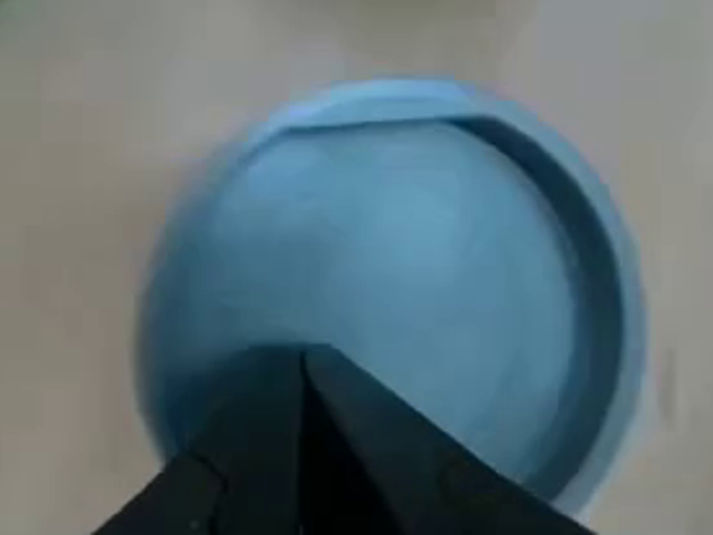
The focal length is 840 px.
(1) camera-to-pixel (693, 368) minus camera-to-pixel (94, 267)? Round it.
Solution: About 2 inches
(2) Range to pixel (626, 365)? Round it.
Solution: About 5 inches
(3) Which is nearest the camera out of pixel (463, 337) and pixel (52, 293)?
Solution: Pixel (463, 337)
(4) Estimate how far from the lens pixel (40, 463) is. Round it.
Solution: About 7 inches
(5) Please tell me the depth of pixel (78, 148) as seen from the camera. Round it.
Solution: About 7 inches
